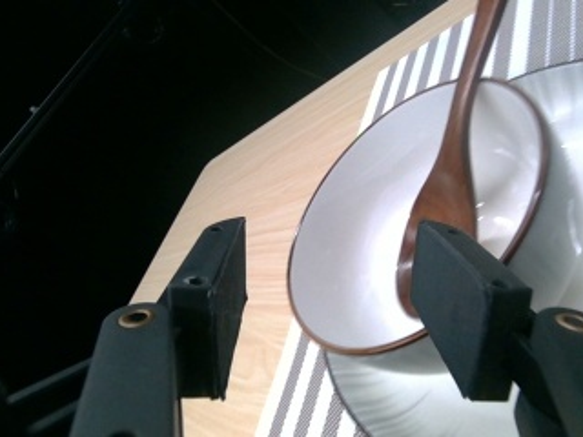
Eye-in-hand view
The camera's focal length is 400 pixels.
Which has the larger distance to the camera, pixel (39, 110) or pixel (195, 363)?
Pixel (39, 110) is further.

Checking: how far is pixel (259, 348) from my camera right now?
Pixel (259, 348) sits about 0.302 m away.

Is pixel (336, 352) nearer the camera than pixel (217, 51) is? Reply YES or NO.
YES.

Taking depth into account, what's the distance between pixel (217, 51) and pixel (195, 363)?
Just about 1.618 m.

